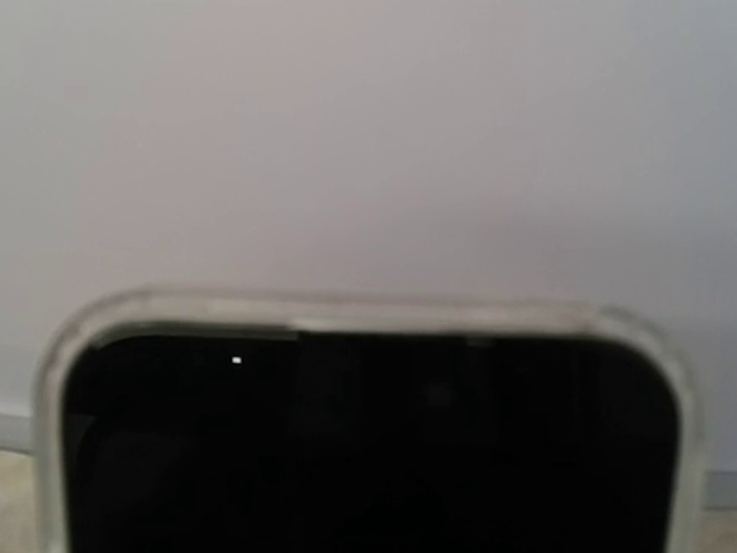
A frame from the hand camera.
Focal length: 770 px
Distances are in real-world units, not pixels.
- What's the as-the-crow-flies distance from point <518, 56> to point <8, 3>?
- Point <518, 56> and point <8, 3> sit about 6.4 in from each other.
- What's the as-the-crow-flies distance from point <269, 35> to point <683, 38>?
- Point <269, 35> and point <683, 38> sit about 4.9 in from each other.
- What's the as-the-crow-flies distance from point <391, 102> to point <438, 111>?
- Point <391, 102> and point <438, 111> sit about 0.6 in from each other.
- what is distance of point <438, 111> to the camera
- From where the picture was taken, point <438, 111> is about 9.3 in away.
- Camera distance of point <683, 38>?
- The z-distance from the camera to point <683, 38> is 8.5 in.
